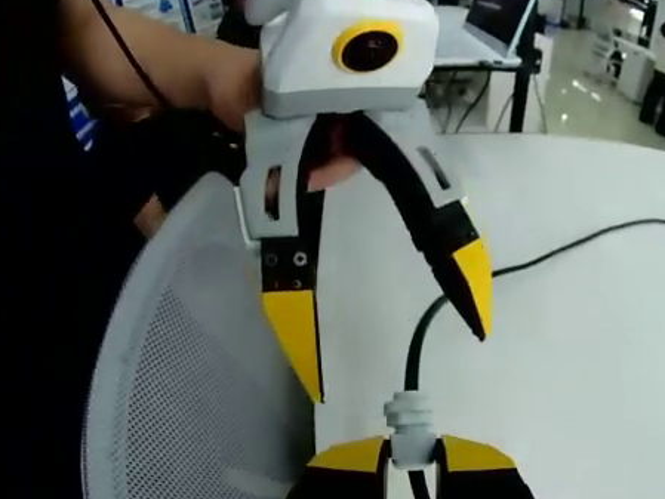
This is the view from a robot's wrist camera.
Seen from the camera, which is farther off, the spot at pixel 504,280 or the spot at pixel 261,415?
spot at pixel 504,280

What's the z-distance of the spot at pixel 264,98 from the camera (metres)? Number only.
0.124

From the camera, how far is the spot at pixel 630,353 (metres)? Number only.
0.198

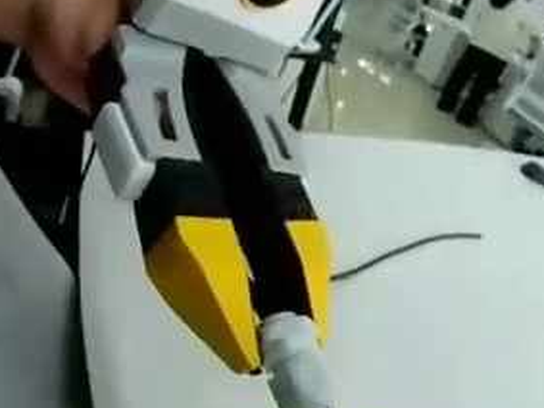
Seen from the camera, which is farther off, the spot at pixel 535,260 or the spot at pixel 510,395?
spot at pixel 535,260

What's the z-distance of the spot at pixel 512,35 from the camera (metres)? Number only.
2.670

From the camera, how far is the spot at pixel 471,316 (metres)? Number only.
0.424

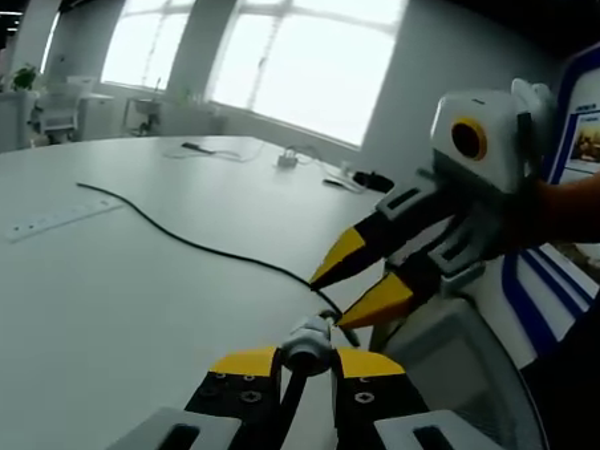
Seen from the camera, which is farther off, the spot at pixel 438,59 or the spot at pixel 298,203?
spot at pixel 438,59

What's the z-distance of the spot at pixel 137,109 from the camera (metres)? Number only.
2.770

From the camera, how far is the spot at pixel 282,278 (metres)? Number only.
0.510

